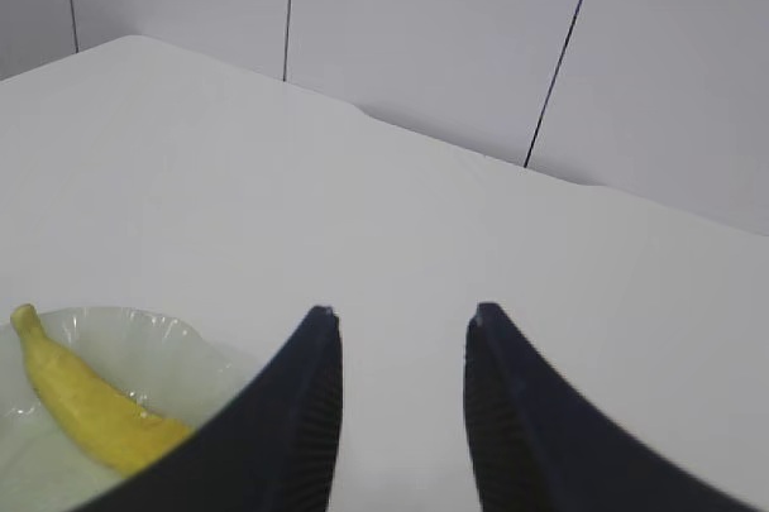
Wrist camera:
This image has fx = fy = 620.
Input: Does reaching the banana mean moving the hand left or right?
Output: Measured against the claw, the banana lies left.
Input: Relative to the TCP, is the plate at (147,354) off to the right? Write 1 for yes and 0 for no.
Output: 0
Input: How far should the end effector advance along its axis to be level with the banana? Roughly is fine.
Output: The banana lies ahead of the gripper tips, along the gripper axis, by 22 centimetres.
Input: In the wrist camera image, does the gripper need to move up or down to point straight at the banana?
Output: In the wrist camera image, pointing straight at the banana requires the gripper to move down.
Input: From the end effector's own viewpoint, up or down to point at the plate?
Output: To point straight at the plate, the robot's hand shifts in its camera picture down.
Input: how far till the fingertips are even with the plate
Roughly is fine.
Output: Looking down the gripper's axis, the fingertips are behind the plate by 29 centimetres.
